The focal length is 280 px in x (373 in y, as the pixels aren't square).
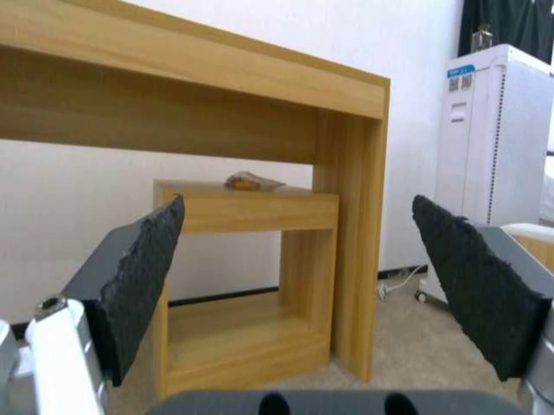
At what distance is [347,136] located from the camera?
1054mm

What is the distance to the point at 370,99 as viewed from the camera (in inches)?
35.36

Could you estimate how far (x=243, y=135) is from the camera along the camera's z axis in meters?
1.093

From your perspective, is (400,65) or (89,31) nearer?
(89,31)

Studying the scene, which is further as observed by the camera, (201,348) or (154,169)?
(154,169)

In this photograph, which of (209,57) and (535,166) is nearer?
(209,57)

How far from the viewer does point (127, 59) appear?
1.928ft

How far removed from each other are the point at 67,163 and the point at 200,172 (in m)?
0.522

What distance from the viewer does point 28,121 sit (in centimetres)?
79.2

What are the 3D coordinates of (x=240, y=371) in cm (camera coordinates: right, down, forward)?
(-12.1, 40.9, 92.0)

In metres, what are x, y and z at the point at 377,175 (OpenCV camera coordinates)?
(0.332, -0.076, 0.932)

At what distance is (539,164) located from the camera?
1.450 metres

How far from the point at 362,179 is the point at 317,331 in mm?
473

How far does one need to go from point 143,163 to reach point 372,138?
0.951 meters

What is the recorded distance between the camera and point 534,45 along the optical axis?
2512 mm

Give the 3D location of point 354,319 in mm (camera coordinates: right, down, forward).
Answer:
(281, 315, 1033)

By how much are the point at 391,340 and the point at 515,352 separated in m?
1.337

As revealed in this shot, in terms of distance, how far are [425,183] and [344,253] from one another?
1.387 meters

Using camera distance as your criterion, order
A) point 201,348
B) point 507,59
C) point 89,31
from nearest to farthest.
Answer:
1. point 89,31
2. point 201,348
3. point 507,59

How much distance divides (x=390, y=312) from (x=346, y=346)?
568 millimetres

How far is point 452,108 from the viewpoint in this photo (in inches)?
57.41

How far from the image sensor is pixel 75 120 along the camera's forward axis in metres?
0.840

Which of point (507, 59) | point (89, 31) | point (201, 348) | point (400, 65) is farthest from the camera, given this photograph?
point (400, 65)
